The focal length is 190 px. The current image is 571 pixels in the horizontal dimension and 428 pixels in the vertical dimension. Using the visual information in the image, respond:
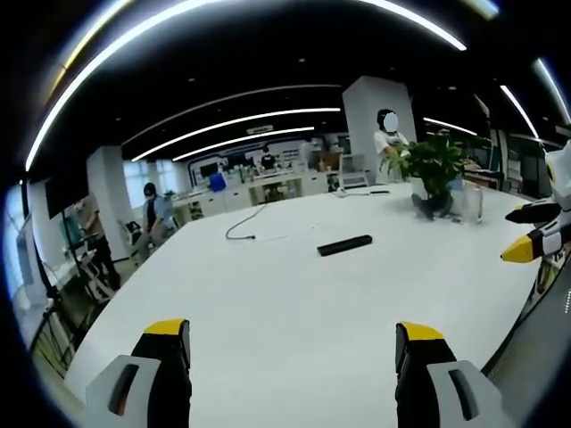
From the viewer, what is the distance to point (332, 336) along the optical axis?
238 mm

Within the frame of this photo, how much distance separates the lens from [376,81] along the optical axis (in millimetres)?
2202

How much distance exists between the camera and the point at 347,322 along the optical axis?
258 mm

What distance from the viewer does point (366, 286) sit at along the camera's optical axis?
0.327 meters

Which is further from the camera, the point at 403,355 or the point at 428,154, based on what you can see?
the point at 428,154

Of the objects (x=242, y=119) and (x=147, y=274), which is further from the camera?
(x=242, y=119)

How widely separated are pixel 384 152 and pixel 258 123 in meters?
3.878

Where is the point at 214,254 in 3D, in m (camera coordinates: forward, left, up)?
(0.573, 0.263, -0.085)

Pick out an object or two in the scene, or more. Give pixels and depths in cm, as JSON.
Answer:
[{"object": "white table", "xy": [268, 303], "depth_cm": 32.9}, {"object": "remote", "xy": [344, 244], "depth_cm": 47.9}]

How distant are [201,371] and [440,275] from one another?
0.455m

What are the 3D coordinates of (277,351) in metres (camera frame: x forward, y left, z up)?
(0.225, 0.025, -0.174)

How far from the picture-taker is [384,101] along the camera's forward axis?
2.310m

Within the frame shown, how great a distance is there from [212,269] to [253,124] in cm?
477.5

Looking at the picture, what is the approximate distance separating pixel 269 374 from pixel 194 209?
3.190m

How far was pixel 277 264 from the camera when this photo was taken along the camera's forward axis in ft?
1.514

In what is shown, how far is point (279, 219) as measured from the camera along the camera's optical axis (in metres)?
0.805

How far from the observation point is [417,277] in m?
0.309

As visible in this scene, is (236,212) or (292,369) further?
(236,212)
